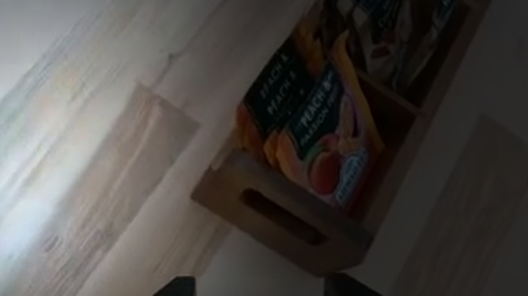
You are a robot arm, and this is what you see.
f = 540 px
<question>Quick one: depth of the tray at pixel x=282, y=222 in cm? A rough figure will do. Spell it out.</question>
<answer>Twenty-four centimetres.</answer>
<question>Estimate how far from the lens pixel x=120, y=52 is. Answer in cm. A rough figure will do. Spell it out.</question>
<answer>Twenty-nine centimetres.</answer>
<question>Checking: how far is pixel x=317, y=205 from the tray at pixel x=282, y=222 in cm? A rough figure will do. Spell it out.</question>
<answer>Three centimetres.</answer>
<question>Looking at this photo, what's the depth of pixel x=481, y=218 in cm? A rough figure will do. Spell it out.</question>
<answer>Thirty-two centimetres.</answer>
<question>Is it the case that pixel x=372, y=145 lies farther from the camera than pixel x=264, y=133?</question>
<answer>Yes.</answer>
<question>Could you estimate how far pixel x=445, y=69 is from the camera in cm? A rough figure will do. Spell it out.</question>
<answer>Twenty-eight centimetres.</answer>
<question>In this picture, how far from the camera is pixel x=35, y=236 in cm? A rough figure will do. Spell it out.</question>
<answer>Twenty-four centimetres.</answer>
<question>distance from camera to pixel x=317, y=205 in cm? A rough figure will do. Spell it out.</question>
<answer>Twenty-two centimetres.</answer>
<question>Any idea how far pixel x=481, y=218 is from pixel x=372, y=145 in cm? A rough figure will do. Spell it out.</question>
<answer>Nine centimetres.</answer>
